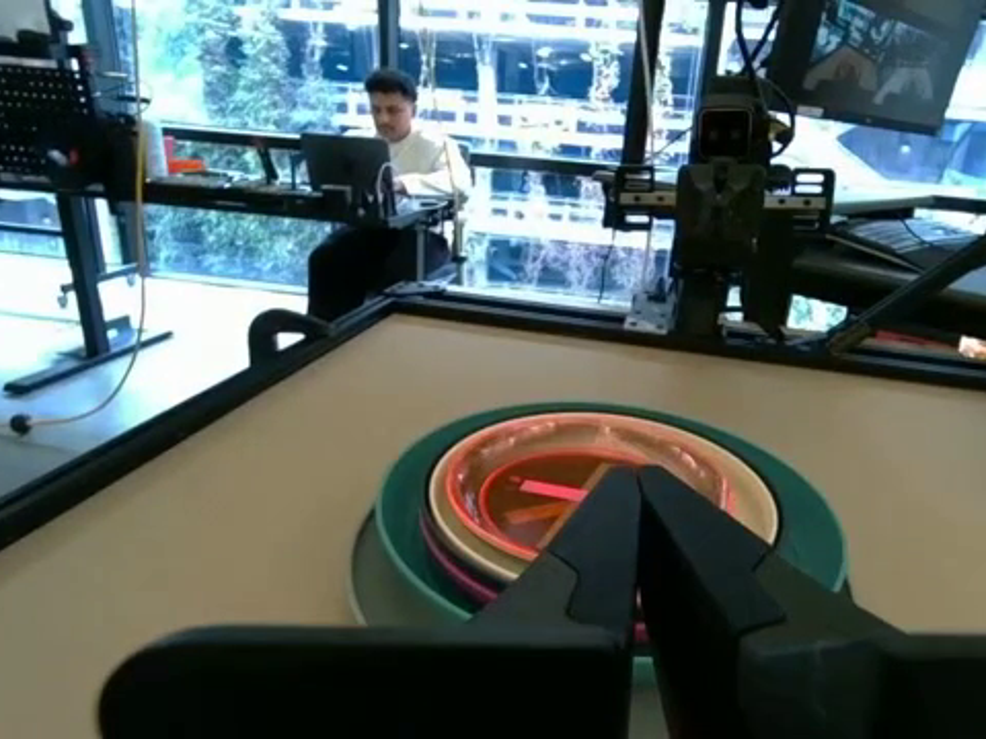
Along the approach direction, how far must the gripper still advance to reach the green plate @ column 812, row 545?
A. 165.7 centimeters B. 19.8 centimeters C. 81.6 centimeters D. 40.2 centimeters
B. 19.8 centimeters
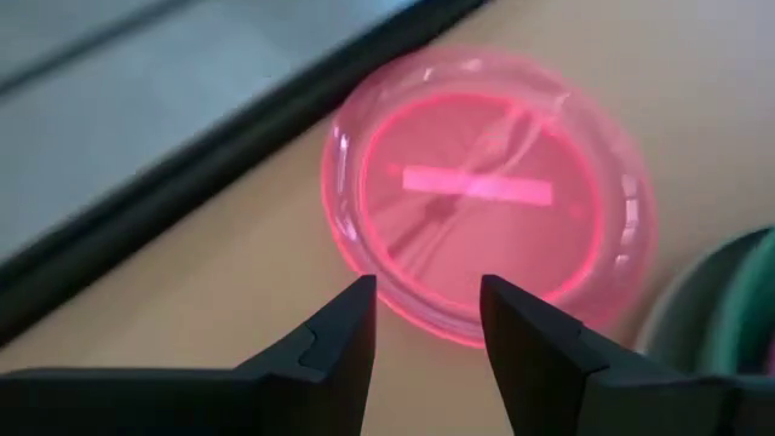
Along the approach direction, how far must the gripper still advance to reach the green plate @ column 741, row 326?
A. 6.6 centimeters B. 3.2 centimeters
B. 3.2 centimeters
